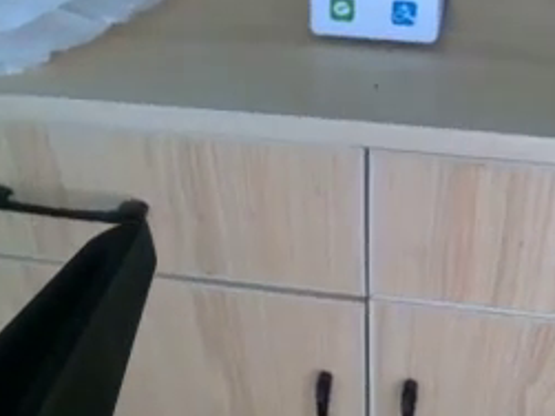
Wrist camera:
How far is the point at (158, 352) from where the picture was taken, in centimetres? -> 52.6 centimetres
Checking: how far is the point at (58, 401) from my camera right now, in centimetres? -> 8.7 centimetres
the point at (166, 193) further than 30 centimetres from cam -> yes
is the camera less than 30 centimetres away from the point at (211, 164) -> no
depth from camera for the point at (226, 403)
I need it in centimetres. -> 54.2 centimetres
